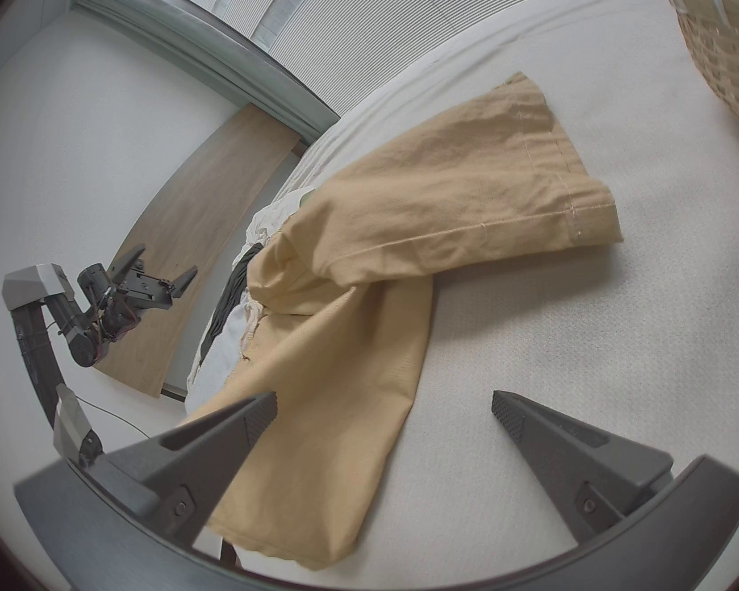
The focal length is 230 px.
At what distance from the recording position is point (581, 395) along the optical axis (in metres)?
0.062

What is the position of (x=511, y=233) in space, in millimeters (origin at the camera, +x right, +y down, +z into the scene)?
(58, -25, 83)

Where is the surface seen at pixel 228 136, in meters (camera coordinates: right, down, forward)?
(-0.740, -0.797, 0.932)

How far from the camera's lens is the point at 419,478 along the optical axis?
0.095m

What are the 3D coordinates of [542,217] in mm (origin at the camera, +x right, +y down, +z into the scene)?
(70, -31, 76)

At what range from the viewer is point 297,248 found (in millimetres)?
167

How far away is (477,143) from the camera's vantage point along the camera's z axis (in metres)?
0.125

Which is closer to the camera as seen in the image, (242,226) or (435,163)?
(435,163)

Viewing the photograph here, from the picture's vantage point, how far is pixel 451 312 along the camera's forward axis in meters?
0.125

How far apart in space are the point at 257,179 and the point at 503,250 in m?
1.261

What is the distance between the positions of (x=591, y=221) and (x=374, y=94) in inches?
42.67

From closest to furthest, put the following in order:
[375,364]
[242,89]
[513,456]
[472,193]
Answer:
1. [513,456]
2. [472,193]
3. [375,364]
4. [242,89]

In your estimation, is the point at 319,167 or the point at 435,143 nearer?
the point at 435,143

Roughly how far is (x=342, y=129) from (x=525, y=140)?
0.804 meters

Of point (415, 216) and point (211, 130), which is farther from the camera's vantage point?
point (211, 130)

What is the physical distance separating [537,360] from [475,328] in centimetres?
3.5

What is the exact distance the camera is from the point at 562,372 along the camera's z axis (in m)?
0.071

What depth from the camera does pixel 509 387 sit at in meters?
0.086

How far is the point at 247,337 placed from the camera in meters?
0.323

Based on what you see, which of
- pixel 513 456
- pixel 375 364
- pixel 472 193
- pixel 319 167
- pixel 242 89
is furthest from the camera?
pixel 242 89

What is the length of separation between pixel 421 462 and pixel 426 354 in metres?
0.057

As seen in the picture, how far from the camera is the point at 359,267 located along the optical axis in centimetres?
11.5

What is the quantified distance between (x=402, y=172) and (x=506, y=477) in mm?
168
